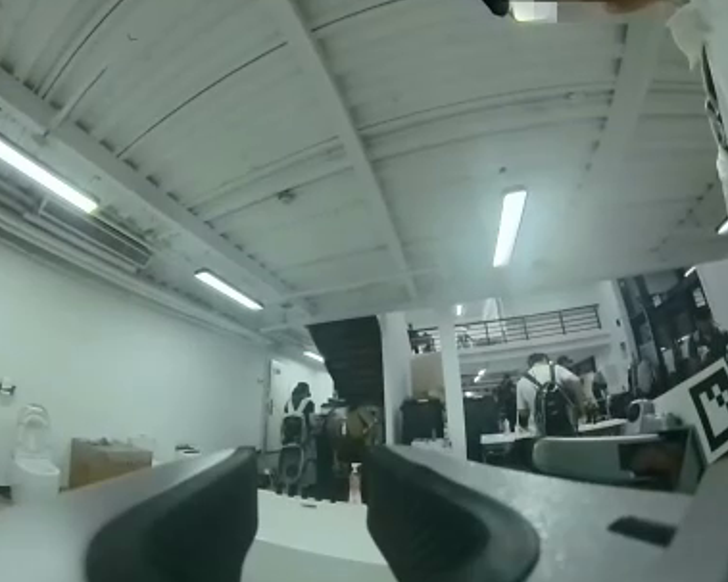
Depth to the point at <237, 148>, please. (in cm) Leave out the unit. 189.3
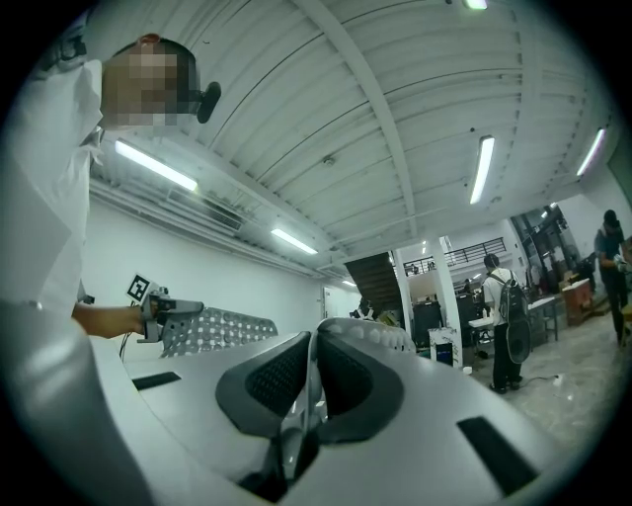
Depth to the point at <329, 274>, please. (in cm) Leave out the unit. 480.3
